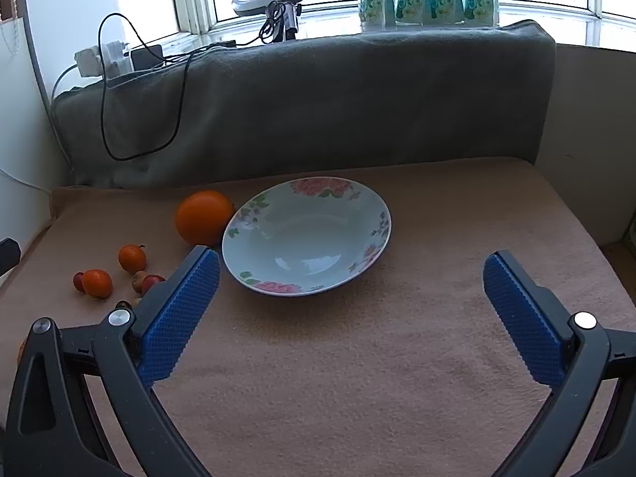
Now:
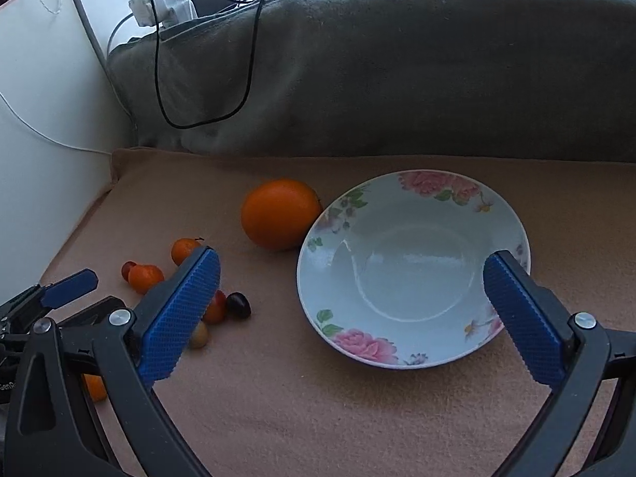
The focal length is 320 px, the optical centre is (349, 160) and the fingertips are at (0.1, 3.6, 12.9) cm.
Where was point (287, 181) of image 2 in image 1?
[209, 191]
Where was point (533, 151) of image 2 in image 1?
[393, 159]
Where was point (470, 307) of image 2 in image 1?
[352, 256]
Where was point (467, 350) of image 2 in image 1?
[350, 276]
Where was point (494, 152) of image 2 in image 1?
[362, 163]
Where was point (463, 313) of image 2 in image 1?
[348, 260]
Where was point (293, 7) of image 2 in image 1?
[212, 64]
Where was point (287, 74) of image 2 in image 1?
[205, 116]
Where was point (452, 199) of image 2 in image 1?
[331, 195]
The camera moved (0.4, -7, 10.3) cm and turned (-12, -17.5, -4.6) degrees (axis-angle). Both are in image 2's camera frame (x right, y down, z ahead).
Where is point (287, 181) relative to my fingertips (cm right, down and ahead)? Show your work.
In image 1: (209, 191)
Lens distortion: small
Without the rotation = (209, 191) rotated by (12, 17.5, 4.6) degrees = (315, 117)
Shift in y = 117 - 181 = -64 px
Pixels from centre = 117 - 160 = -43 px
Depth = (focal length * move down - pixels from centre * move ahead) / shift = (320 * (-7) - (-43) * 10.3) / (-64) = (-2240 - (-442.9)) / (-64) = -1797.1 / (-64) = 28.1 cm
Right of the camera = (x - centre x) * depth / focal length = (287 - 349) * 28.1 / 320 = -5.4 cm
Down from the camera = (y - centre y) * depth / focal length = (181 - 160) * 28.1 / 320 = 1.8 cm
From the fingertips = (right, down, depth) - fingertips = (-5.4, 1.8, 28.1) - (0.1, 3.6, 12.9) = (-5.5, -1.8, 15.2) cm
Is that point where the fingertips would close? no
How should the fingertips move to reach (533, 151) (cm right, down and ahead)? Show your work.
In image 1: (393, 159)
Lens distortion: noticeable, but triangulation still works here
Without the rotation = (393, 159) rotated by (12, 17.5, 4.6) degrees = (506, 95)
Shift in y = 95 - 151 = -56 px
Pixels from centre = 95 - 160 = -65 px
Depth = (focal length * move down - pixels from centre * move ahead) / shift = (320 * (-7) - (-65) * 10.3) / (-56) = (-2240 - (-669.5)) / (-56) = -1570.5 / (-56) = 28.0 cm
Right of the camera ≈ 18.3 cm
Down from the camera ≈ -0.8 cm
From the fingertips = (right, down, depth) - fingertips = (18.3, -0.8, 28.0) - (0.1, 3.6, 12.9) = (18.2, -4.4, 15.1) cm
Is that point where the fingertips would close? no
